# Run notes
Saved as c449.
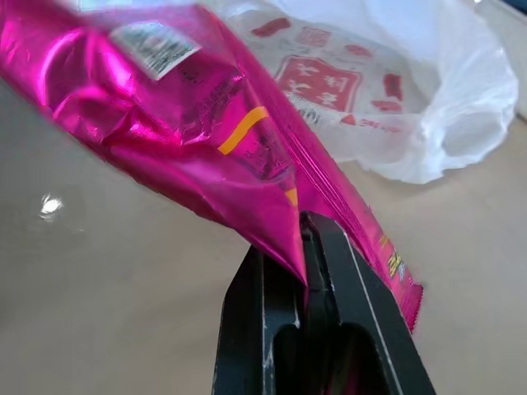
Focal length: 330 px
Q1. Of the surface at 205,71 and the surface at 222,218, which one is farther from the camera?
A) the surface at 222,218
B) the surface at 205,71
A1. B) the surface at 205,71

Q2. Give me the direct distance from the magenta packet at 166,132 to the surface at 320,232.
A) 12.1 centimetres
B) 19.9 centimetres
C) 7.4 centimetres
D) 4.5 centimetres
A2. D) 4.5 centimetres

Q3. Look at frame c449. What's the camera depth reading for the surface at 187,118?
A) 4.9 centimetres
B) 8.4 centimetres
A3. B) 8.4 centimetres

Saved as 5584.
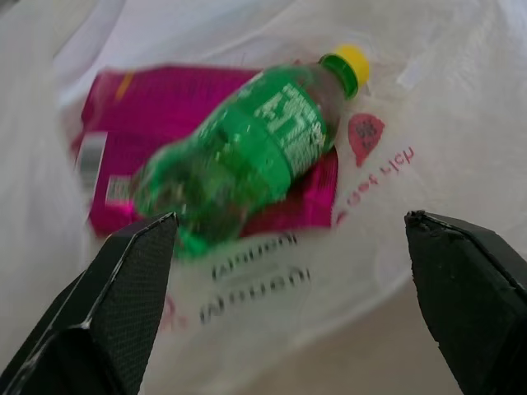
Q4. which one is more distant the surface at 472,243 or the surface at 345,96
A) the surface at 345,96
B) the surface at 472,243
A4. A) the surface at 345,96

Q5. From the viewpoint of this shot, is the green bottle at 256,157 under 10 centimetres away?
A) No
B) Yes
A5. A) No

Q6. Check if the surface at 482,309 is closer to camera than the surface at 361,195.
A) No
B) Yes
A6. B) Yes

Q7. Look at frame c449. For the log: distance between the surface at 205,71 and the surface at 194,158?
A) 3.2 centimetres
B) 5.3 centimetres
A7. A) 3.2 centimetres

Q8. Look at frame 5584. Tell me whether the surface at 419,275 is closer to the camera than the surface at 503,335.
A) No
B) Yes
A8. A) No

